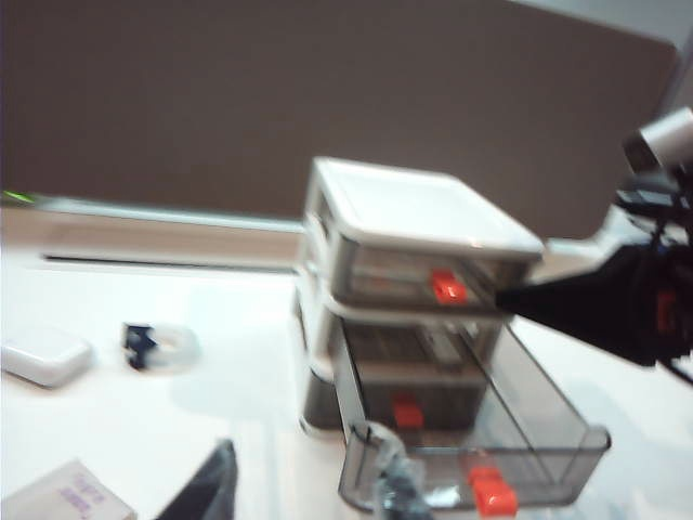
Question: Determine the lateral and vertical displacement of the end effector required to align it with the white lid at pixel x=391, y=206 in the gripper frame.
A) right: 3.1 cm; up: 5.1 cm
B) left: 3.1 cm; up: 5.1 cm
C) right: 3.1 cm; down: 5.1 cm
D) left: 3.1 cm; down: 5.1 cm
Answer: C

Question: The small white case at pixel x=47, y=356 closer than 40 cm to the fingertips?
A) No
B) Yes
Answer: B

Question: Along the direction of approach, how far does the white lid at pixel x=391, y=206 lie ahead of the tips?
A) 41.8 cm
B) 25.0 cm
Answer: B

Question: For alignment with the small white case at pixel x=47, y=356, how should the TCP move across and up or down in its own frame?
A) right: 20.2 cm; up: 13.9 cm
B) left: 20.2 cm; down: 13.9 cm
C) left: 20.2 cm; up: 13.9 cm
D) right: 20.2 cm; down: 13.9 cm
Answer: B

